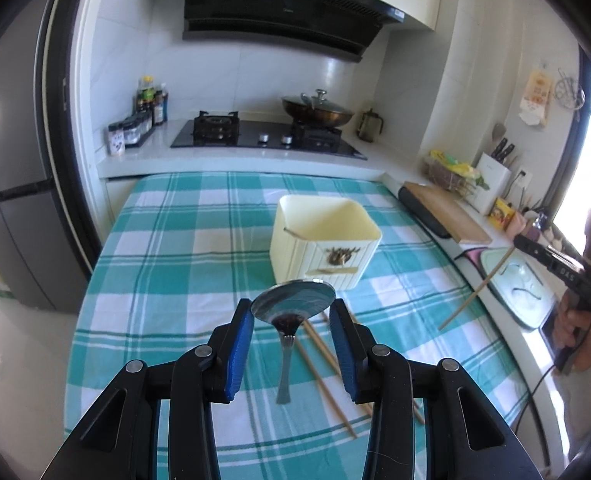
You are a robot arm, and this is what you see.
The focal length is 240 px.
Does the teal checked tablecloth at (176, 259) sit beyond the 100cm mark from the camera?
Nope.
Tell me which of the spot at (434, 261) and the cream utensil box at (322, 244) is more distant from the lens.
The spot at (434, 261).
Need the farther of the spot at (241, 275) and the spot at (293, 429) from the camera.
The spot at (241, 275).
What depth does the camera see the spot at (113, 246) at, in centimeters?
39.7cm.
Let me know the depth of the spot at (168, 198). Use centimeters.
55.7cm.
